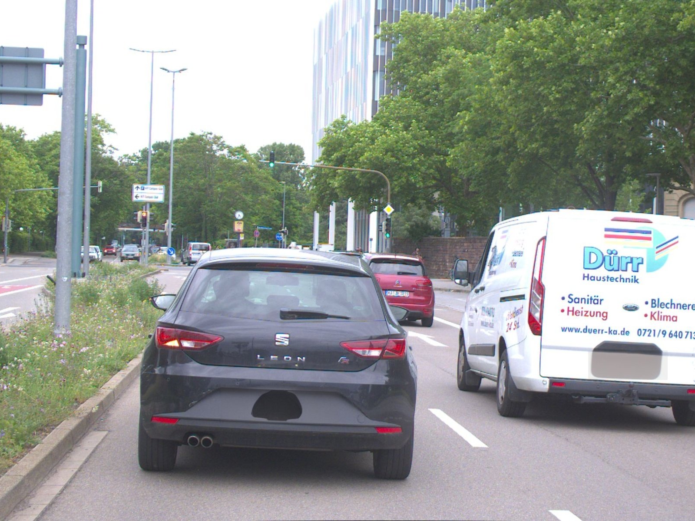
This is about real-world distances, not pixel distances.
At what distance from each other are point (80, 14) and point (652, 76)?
95.8 ft

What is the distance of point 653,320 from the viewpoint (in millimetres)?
12792

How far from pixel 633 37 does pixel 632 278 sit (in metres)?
34.1

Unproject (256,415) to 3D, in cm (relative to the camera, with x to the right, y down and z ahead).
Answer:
(-50, 86, 830)

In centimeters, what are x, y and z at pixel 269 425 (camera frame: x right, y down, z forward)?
(-43, 91, 826)

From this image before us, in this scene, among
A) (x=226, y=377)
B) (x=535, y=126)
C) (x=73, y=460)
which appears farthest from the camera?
(x=535, y=126)

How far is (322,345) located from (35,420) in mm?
3043

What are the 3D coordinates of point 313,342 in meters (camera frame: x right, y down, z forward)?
(-0.19, 0.46, 8.40)

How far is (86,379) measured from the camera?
44.8ft

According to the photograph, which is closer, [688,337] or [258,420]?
[258,420]

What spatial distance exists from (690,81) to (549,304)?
38456 millimetres

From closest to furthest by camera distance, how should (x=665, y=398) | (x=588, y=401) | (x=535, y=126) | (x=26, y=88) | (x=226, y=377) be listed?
(x=226, y=377)
(x=665, y=398)
(x=588, y=401)
(x=26, y=88)
(x=535, y=126)

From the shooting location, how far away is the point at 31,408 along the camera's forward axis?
11374mm

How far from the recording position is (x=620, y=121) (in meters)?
56.4

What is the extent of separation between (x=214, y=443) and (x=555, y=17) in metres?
46.6

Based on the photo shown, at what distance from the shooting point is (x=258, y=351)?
8.39 meters

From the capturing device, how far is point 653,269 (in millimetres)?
12859

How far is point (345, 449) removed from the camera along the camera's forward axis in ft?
27.5

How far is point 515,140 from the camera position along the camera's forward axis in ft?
183

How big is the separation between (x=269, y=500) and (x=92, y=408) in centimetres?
391

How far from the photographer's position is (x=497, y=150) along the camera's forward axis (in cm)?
5640

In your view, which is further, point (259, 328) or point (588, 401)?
point (588, 401)

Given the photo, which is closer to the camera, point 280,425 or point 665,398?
point 280,425
